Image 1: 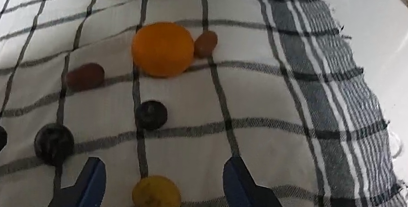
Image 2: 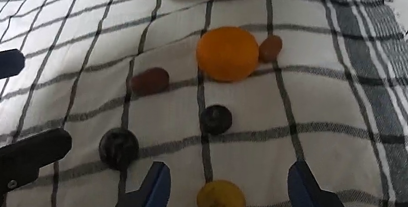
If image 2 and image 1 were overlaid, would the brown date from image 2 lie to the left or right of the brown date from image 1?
Right
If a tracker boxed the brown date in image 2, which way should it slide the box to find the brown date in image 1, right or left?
Left
